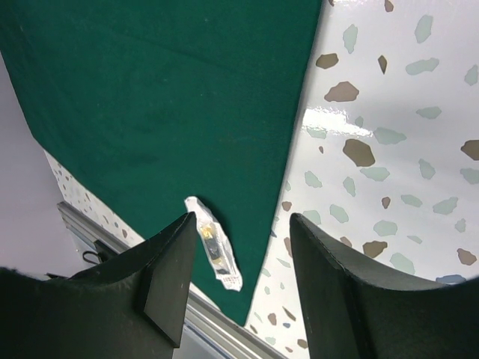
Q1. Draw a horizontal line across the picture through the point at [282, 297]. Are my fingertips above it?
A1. yes

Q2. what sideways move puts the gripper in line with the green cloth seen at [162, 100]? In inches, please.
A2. 3.1 inches left

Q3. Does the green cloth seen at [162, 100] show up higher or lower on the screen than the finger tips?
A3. higher

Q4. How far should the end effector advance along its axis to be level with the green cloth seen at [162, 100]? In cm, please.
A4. 16.1 centimetres

